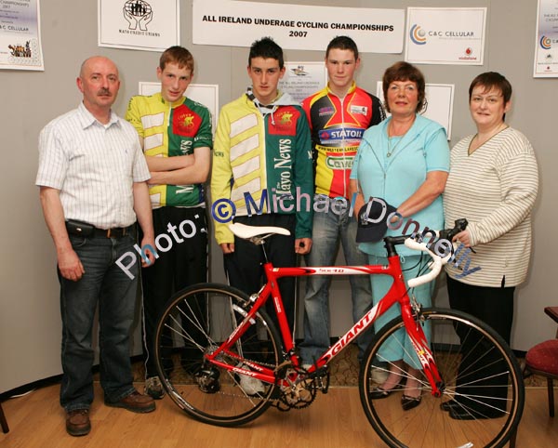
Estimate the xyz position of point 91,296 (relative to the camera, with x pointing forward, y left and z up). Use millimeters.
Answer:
(2635, 856, -333)

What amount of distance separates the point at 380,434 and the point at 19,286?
1948 mm

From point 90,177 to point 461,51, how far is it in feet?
7.15

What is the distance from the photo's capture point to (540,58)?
128 inches

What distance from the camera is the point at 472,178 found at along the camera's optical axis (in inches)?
101

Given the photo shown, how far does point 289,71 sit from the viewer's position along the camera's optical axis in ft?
11.0

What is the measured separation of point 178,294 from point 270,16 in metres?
1.68

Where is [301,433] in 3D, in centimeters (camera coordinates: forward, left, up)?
(263, -10, -96)

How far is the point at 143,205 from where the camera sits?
2836 mm

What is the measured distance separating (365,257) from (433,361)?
813mm

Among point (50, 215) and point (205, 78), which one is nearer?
point (50, 215)

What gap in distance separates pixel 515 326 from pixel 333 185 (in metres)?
1.51

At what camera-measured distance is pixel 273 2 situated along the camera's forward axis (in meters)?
3.29

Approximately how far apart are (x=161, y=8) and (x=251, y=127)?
3.09 feet

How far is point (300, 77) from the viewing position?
3.35 meters

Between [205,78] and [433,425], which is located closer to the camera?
[433,425]

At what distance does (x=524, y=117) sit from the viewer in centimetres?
331

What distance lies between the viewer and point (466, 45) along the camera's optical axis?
3.30m

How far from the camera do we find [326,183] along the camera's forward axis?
9.90ft

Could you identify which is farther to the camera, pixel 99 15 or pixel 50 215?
pixel 99 15

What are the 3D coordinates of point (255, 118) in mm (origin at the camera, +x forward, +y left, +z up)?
(2875, 118, 526)
